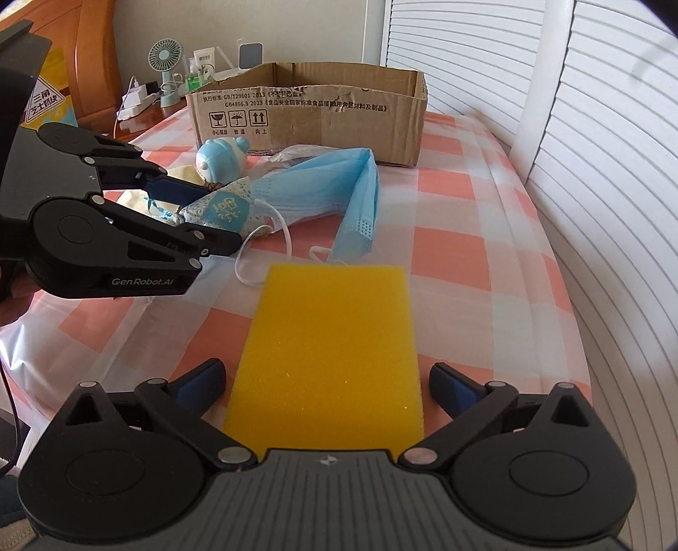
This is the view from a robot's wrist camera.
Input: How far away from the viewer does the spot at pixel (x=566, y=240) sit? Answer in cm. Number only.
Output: 30.0
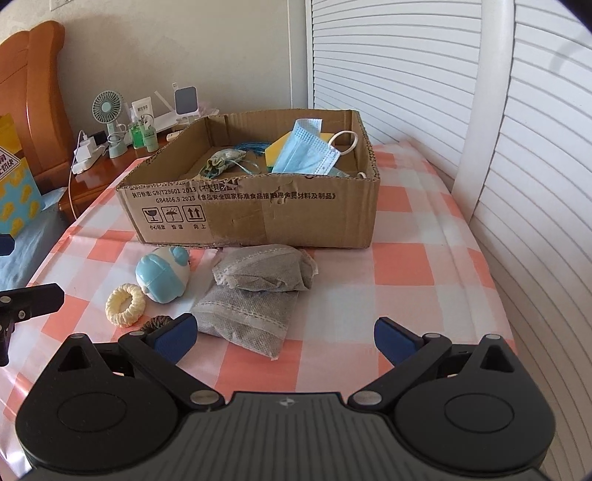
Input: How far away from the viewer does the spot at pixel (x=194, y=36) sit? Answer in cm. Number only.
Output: 66.0
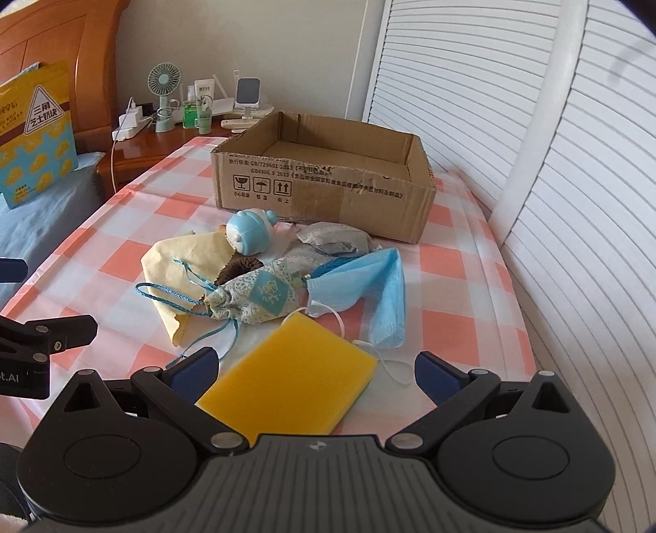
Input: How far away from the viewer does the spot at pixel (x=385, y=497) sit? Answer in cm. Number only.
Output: 4.4
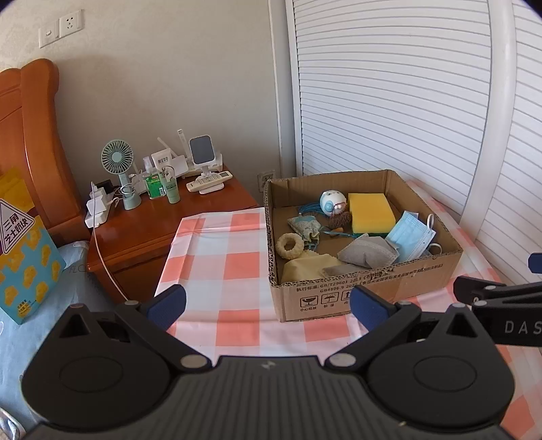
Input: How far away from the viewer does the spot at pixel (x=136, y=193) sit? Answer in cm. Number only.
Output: 68.1
